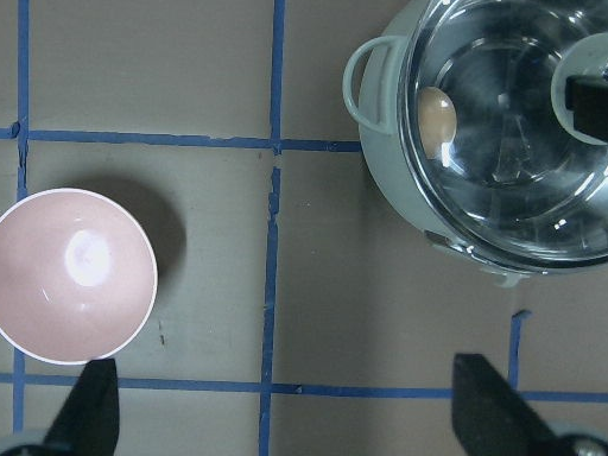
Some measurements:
<question>You're looking through the wrist camera. How would you move to aim straight at the brown egg? I need it in metres. Answer in JSON. Positive means right and down.</question>
<answer>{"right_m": 0.145, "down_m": -0.070}</answer>
<question>Forward gap along the gripper's pointing direction between gripper tips and the brown egg? I need it in metres. Answer in JSON.</question>
<answer>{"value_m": 0.293}</answer>
